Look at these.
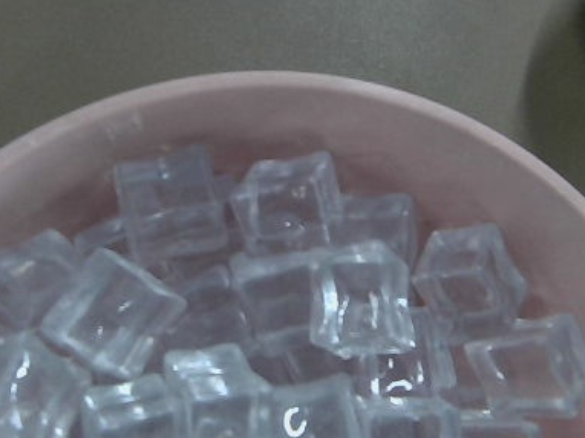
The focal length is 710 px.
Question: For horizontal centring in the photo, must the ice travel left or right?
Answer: right

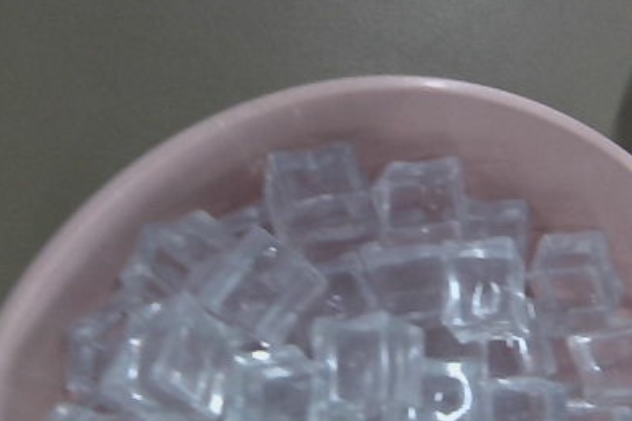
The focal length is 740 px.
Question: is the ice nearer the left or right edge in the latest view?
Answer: right

